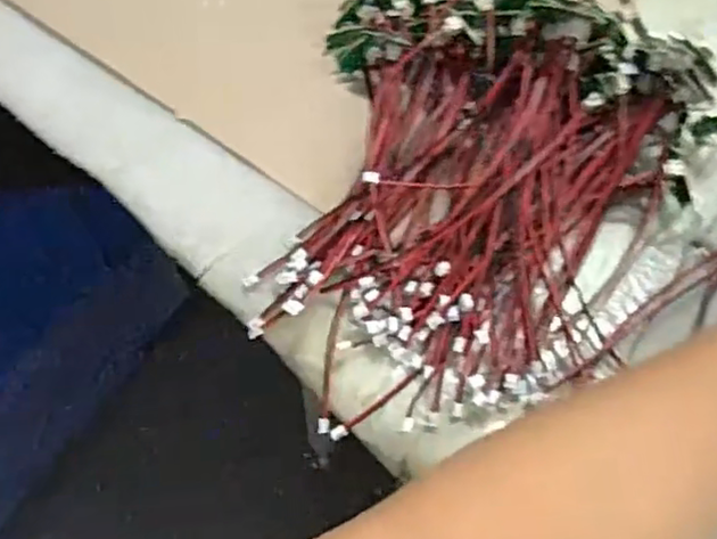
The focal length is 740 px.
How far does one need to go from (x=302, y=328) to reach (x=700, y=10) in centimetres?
32.8

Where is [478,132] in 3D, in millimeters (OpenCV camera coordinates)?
(64, -75, 404)

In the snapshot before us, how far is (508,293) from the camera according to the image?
37.6cm

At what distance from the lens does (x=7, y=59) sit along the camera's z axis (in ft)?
1.50

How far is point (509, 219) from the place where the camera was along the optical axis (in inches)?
14.90

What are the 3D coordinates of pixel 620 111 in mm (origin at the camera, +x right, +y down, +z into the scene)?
(134, -82, 388)

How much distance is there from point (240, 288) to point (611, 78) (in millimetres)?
224

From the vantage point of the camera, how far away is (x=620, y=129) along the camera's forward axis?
38.8 centimetres

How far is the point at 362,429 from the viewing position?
0.37m

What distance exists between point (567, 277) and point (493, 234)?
0.152ft

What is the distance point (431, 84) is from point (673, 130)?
13.2 centimetres

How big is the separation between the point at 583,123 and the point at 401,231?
10.9cm

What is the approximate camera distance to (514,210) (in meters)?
0.38

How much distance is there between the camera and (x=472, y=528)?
29.2cm

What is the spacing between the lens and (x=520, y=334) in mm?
374

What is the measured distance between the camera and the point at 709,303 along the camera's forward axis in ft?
1.31

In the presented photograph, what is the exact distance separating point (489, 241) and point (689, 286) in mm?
115

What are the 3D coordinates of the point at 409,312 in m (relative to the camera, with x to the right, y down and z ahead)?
(0.024, 0.021, 0.368)
